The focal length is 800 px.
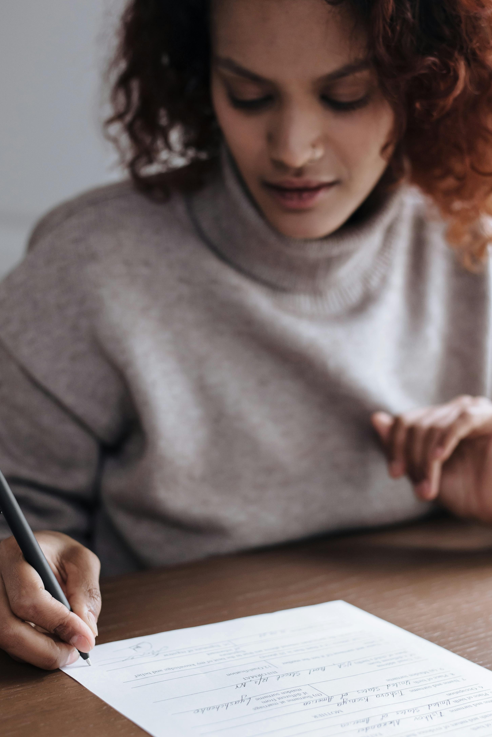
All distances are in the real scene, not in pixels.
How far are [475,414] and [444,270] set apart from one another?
27cm

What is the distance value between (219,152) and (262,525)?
47cm

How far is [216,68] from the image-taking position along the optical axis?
2.68 ft

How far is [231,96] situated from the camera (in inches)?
31.8

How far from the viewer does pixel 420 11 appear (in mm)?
765

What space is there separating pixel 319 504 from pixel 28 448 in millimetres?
337

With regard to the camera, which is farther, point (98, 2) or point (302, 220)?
point (98, 2)

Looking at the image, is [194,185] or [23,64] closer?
[194,185]

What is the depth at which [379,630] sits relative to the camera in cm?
61

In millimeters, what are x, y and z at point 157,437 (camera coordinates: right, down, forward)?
(-95, 74, 860)

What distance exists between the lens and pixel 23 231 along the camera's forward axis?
188 cm

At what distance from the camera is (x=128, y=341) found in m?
0.86

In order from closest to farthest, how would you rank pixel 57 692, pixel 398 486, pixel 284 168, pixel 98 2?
pixel 57 692 → pixel 284 168 → pixel 398 486 → pixel 98 2

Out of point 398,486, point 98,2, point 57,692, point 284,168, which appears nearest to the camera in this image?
point 57,692

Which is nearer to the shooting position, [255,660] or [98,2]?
[255,660]

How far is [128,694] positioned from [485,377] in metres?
0.70

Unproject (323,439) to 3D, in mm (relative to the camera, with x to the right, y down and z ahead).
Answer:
(93, 84, 949)

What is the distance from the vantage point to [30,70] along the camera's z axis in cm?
175

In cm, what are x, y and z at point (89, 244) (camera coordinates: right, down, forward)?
(-18, -14, 90)

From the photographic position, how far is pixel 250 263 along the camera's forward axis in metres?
0.94

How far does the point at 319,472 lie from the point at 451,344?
0.26 metres

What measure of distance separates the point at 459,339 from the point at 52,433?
21.0 inches

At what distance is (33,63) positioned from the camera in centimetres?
174
